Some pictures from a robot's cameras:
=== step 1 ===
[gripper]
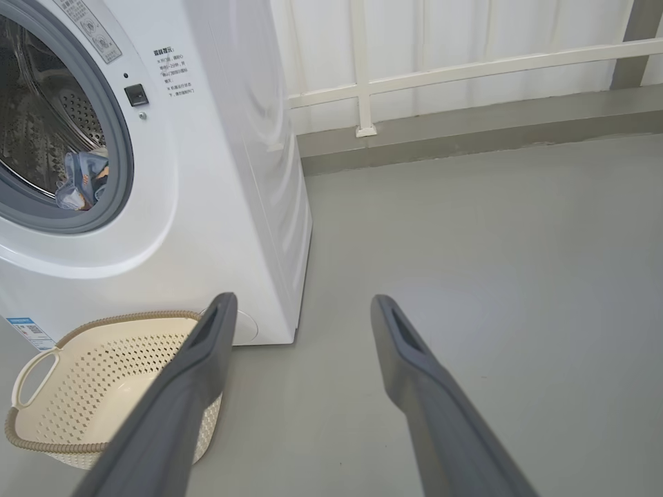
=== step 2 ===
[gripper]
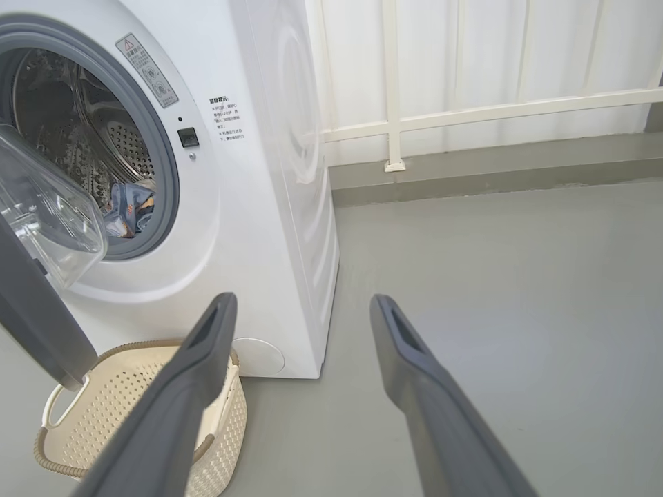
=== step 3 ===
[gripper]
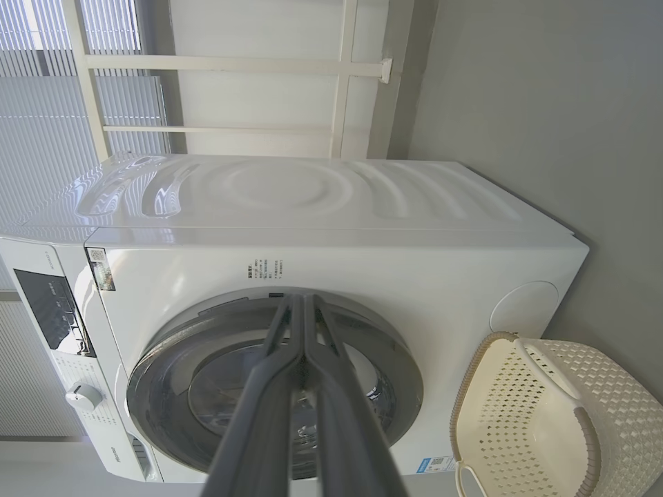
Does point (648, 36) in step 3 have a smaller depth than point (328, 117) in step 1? Yes
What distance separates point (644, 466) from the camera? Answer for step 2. About 42.6 cm
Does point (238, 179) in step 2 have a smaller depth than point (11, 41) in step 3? Yes
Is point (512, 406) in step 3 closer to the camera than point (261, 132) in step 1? No
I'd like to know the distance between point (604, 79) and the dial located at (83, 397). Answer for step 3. About 88.9 cm
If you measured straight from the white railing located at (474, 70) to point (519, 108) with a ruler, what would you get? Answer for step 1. About 21.2 cm
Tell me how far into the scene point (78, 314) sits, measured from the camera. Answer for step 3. About 43.1 cm
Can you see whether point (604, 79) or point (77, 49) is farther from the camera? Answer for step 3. Point (77, 49)
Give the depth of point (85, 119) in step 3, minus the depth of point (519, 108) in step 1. -16.0 cm
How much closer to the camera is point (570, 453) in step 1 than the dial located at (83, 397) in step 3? 8.4 cm
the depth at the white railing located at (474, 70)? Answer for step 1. About 100.4 cm
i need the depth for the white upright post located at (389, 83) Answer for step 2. About 97.1 cm
